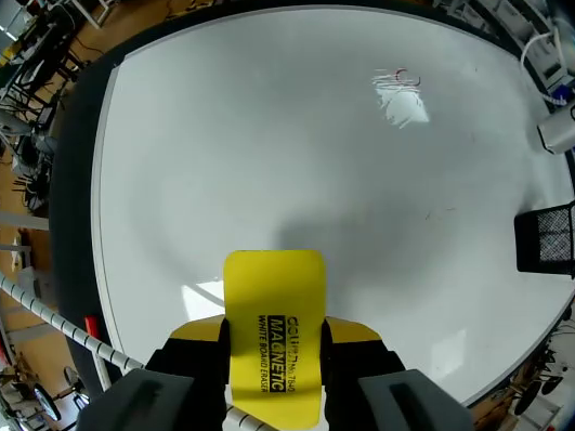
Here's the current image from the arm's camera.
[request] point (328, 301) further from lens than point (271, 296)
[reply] Yep.
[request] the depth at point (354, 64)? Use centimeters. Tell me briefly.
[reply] Roughly 20.5 cm from the viewpoint.
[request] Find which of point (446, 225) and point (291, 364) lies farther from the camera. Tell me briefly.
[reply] Point (446, 225) is deeper.
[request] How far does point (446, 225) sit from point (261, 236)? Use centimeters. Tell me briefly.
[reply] Around 17.4 cm, point to point.
